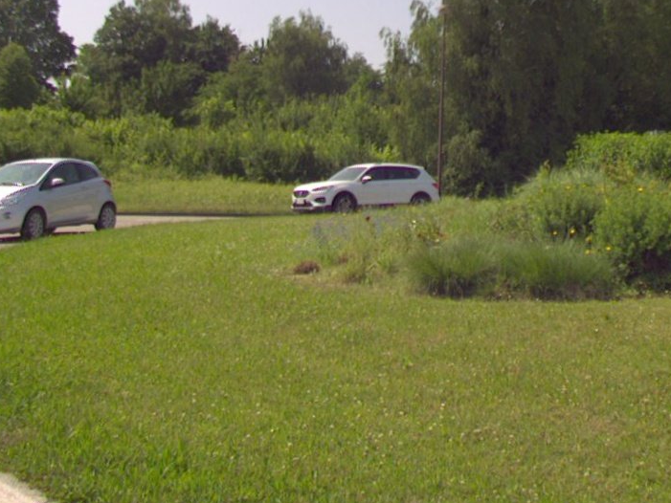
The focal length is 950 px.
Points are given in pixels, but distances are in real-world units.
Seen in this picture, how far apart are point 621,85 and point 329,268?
47018 millimetres

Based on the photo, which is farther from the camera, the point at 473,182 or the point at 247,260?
the point at 473,182

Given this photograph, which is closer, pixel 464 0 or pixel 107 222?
pixel 107 222

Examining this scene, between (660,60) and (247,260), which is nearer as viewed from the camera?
(247,260)

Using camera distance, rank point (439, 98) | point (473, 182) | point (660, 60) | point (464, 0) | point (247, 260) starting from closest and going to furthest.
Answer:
point (247, 260) < point (464, 0) < point (473, 182) < point (439, 98) < point (660, 60)

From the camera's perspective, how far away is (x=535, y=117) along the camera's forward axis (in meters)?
50.1

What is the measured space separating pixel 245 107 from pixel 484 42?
107ft

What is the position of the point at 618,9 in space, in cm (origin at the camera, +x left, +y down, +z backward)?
(-1501, -1241, -4894)

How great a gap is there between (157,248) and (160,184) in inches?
1407

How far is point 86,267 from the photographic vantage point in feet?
36.4

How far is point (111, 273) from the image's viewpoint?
10179 millimetres

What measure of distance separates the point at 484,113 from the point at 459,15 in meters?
4.71

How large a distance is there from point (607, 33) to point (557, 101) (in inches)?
267

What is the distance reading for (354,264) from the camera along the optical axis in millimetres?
9009

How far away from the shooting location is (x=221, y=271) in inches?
398

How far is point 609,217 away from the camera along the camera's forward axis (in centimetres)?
908

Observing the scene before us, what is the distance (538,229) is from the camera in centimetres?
1024

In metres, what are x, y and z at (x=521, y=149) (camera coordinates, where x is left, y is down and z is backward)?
(-9.14, -4.86, -46.41)

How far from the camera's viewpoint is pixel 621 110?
53.5m

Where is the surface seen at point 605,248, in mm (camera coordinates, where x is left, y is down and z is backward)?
(-2429, -32, -8565)

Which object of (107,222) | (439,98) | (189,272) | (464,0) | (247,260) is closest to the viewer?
(189,272)

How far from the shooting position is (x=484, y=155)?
1824 inches

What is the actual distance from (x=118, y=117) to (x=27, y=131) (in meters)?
14.9
